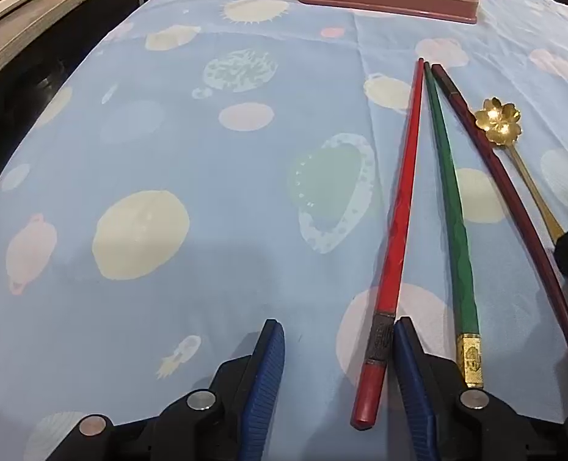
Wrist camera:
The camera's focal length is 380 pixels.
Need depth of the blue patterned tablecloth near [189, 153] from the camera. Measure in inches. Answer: 7.4 in
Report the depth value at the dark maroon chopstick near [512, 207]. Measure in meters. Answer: 0.152 m
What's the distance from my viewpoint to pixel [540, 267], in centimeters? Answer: 13.1 cm
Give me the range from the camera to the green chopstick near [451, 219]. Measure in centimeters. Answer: 14.9 cm
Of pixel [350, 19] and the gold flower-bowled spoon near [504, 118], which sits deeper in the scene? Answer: pixel [350, 19]
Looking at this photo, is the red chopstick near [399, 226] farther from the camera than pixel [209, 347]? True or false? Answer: true
